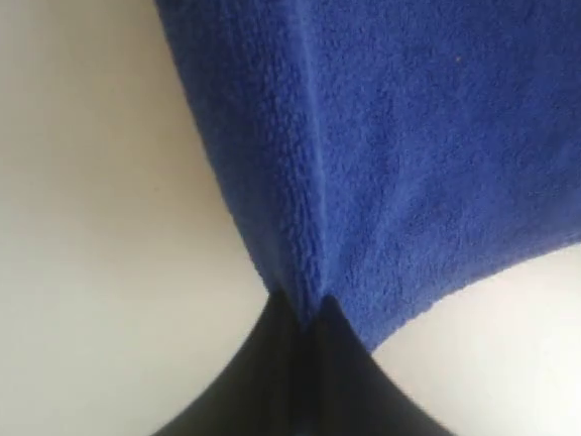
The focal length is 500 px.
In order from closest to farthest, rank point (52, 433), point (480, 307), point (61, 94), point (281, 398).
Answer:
point (281, 398) < point (61, 94) < point (52, 433) < point (480, 307)

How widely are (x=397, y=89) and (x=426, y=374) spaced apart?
11.4 cm

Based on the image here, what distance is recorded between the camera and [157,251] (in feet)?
0.547

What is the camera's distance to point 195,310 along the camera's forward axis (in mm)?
174

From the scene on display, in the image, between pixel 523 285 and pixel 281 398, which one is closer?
pixel 281 398

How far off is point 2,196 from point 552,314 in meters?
0.211

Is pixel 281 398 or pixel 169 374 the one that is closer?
pixel 281 398

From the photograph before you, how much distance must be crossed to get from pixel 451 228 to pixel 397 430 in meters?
0.131

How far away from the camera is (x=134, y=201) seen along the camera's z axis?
6.35 inches

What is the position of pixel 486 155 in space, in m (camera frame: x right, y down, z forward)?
(0.074, -0.023, 0.185)

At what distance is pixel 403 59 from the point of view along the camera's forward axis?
0.555ft

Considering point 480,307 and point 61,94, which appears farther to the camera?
point 480,307

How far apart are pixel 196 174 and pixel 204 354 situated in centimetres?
6.4

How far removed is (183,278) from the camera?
17.1cm

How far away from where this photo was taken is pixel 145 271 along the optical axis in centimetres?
16.7

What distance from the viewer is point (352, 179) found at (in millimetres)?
168

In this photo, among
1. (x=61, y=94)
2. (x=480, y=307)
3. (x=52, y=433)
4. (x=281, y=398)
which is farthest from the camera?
(x=480, y=307)

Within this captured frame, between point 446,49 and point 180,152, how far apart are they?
99 millimetres

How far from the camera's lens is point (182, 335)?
0.574 ft

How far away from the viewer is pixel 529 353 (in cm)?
21.3

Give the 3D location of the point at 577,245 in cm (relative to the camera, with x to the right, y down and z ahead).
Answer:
(12.0, 1.1, 20.7)

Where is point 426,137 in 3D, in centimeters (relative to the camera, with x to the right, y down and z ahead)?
(4.9, -2.9, 17.9)
